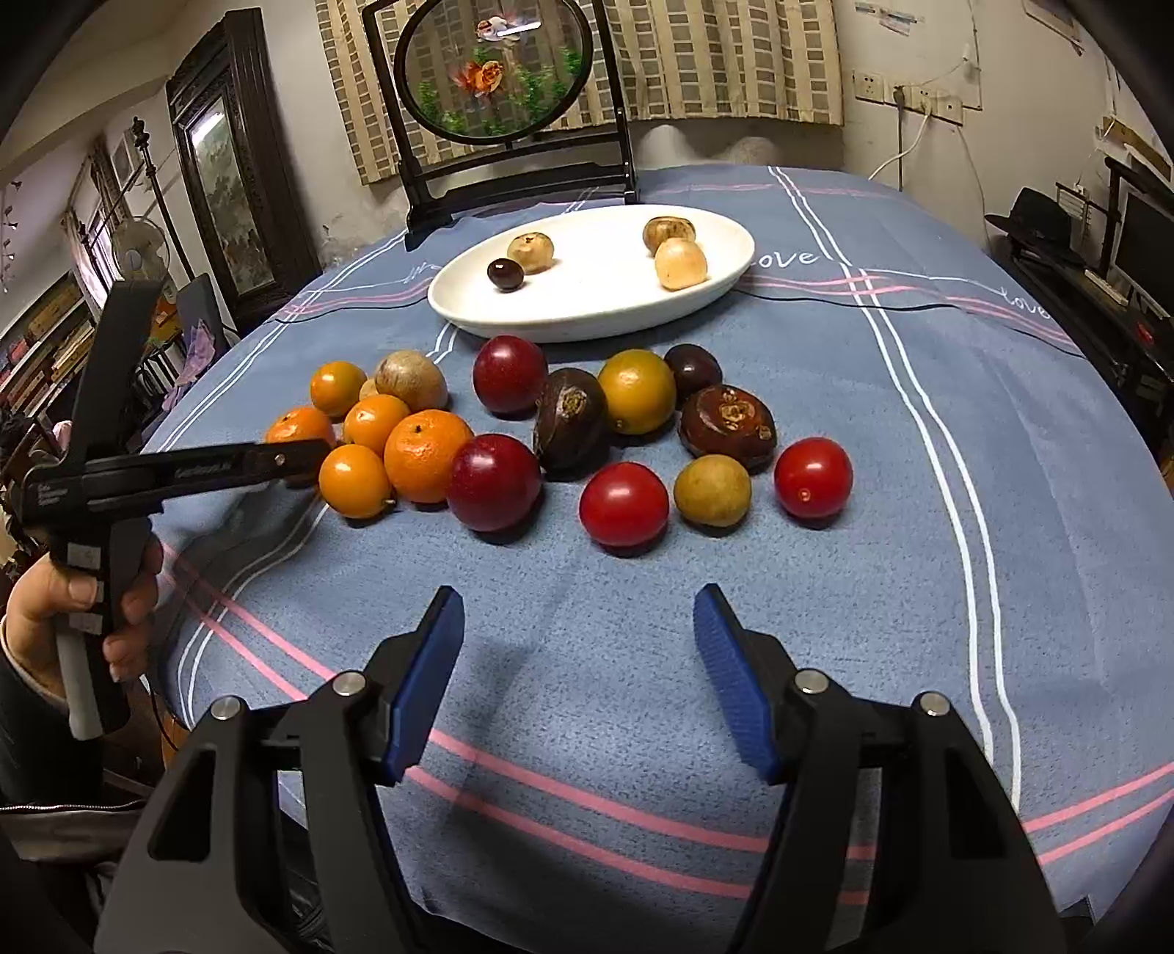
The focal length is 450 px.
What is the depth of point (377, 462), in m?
0.198
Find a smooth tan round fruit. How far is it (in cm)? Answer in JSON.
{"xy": [711, 492], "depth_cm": 15.4}
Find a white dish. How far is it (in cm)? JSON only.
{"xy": [601, 289], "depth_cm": 32.0}
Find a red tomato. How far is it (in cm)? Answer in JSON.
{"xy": [625, 498], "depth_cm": 15.4}
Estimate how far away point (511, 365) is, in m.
0.218
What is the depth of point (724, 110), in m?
0.800
